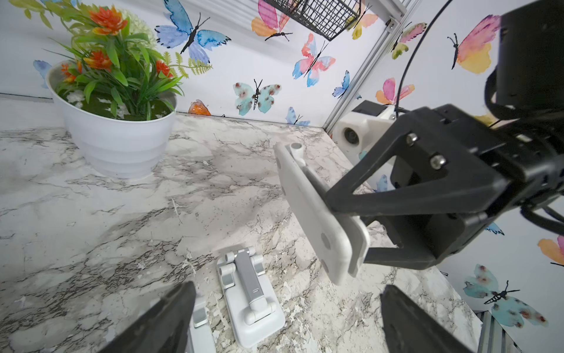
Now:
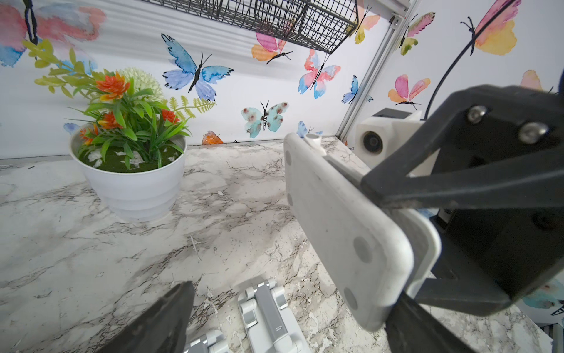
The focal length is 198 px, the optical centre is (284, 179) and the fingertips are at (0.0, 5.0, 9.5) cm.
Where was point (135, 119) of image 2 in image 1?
[126, 64]
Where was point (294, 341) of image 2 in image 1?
[269, 303]
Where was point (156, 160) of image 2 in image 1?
[144, 113]
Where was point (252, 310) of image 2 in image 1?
[230, 273]
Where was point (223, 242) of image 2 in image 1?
[206, 210]
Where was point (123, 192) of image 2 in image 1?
[105, 140]
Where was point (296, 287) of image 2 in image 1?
[274, 259]
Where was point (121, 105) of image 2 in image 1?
[114, 44]
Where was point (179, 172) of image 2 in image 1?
[166, 132]
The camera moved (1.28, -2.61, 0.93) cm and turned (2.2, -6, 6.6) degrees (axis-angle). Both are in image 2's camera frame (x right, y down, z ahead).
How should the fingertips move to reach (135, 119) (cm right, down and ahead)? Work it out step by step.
Match in image 1: (126, 64)
Lens distortion: small, but non-square pixels can throw off triangulation
Estimated depth ≈ 22.6 cm
Right of the camera ≈ -17.1 cm
Down from the camera ≈ -6.4 cm
Offset = (right, down, depth) − fingertips = (-17.1, -6.4, 22.6) − (0.0, 5.0, 9.5) = (-17.1, -11.4, 13.1) cm
Between the fingers? no
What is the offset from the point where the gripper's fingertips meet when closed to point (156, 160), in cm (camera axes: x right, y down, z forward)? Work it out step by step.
Match in image 1: (144, 113)
Lens distortion: small, but non-square pixels can throw off triangulation
Estimated depth ≈ 26.5 cm
Right of the camera ≈ -17.2 cm
Down from the camera ≈ -2.4 cm
Offset = (right, down, depth) − fingertips = (-17.2, -2.4, 26.5) − (0.0, 5.0, 9.5) = (-17.2, -7.4, 17.0) cm
Between the fingers? no
